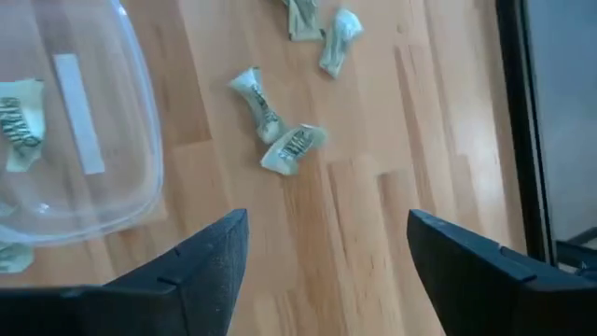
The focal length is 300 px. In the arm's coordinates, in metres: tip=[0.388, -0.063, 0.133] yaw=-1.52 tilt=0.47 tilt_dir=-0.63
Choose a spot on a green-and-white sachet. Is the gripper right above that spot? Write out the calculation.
Green-and-white sachet: at (18, 122)
Spot straight below the gripper: (260, 192)
Gap right in the image ≈ -0.152 m
Gap up in the image ≈ 0.048 m
Image right, in the arm's axes = (cos(yaw), sin(yaw)) = (cos(-1.52), sin(-1.52)) = (0.051, -0.999)
Image up, in the arm's axes = (-sin(yaw), cos(yaw)) = (0.999, 0.051)
Move = gap right × image right + gap up × image up = -0.152 × (0.051, -0.999) + 0.048 × (0.999, 0.051) = (0.040, 0.154) m
Target = tip + move = (0.388, -0.063) + (0.040, 0.154) = (0.428, 0.091) m
Distance to move = √(0.040² + 0.154²) = 0.159 m
Lined up (within 0.02 m)? 0.159 ≥ 0.02, so no
